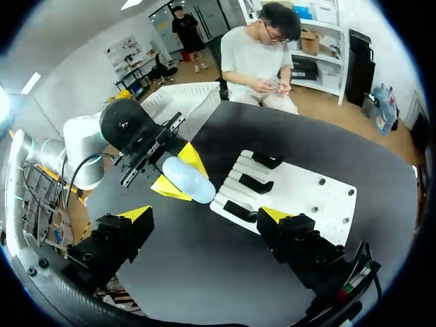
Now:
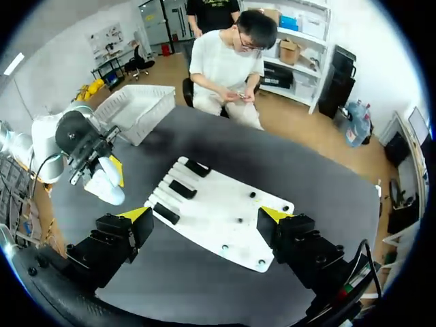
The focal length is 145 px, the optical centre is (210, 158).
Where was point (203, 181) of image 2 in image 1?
[273, 173]
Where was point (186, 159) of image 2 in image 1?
[250, 152]
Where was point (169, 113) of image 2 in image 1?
[217, 108]
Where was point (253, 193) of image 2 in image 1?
[323, 180]
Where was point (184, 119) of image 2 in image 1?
[233, 113]
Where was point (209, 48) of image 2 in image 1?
[238, 44]
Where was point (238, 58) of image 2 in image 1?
[268, 51]
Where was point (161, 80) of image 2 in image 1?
hidden
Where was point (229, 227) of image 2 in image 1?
hidden
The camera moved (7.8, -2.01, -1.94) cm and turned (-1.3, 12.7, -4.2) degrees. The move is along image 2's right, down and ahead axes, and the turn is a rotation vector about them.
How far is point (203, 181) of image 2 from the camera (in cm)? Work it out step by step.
Same point in image 1: (273, 173)
Lens distortion: too large to triangulate
Depth by eye ≈ 31.9 cm
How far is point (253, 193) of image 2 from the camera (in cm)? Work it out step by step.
Same point in image 1: (323, 180)
Lens distortion: too large to triangulate
Depth by eye ≈ 28.3 cm
